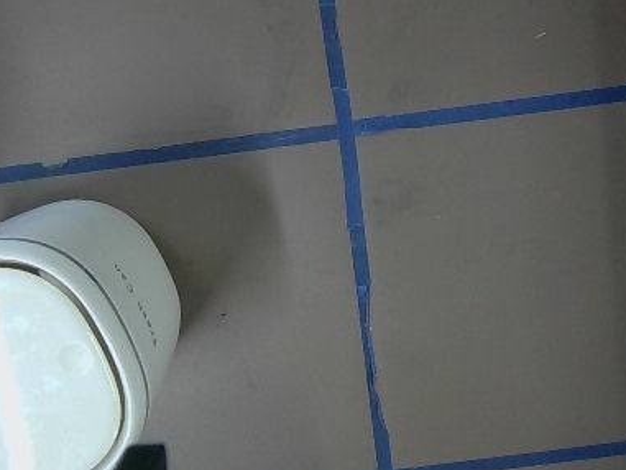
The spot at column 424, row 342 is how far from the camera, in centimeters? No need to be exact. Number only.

50

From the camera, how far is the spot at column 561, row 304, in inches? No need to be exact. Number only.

19

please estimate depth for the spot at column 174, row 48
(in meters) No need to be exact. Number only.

0.45

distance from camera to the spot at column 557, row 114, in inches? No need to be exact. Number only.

18

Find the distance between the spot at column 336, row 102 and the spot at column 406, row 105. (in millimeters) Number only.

43

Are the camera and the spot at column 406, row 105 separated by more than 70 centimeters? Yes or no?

No.

